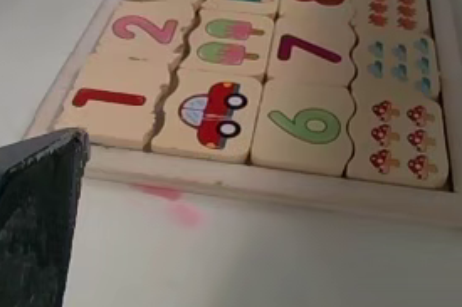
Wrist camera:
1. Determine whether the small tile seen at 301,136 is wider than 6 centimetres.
no
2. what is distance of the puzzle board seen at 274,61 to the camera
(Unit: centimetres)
about 22.2 centimetres
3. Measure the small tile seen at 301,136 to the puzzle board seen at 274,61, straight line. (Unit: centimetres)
about 3.7 centimetres
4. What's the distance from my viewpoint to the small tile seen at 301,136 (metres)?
about 0.194 metres
